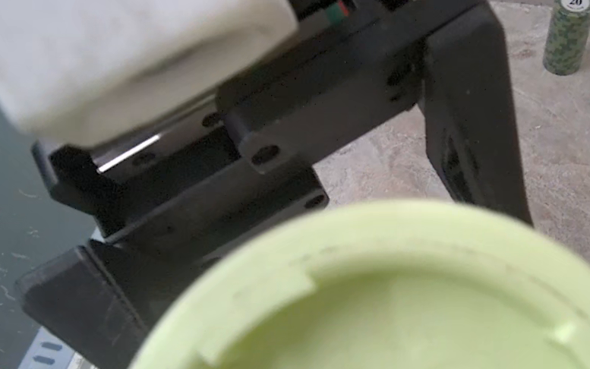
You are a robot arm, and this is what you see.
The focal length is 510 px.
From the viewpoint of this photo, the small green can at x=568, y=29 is 47.1 centimeters away.
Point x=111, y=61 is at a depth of 6.4 centimeters.
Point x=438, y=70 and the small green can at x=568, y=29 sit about 42.9 centimeters from each other.
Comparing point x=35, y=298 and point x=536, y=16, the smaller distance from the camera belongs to point x=35, y=298.
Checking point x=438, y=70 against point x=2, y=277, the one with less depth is point x=438, y=70.
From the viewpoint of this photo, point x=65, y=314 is 14.4 centimeters away.
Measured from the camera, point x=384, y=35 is 13.3 centimeters away.
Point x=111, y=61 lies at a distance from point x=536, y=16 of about 60.8 centimeters.
